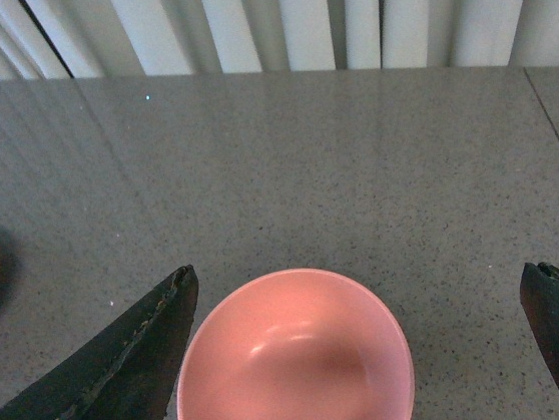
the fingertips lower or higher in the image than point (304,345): Higher.
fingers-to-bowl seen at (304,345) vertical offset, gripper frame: Down: 18.2 cm.
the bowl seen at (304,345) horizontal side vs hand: Left.
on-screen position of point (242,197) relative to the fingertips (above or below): Above.
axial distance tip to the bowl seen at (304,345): 12.1 cm.
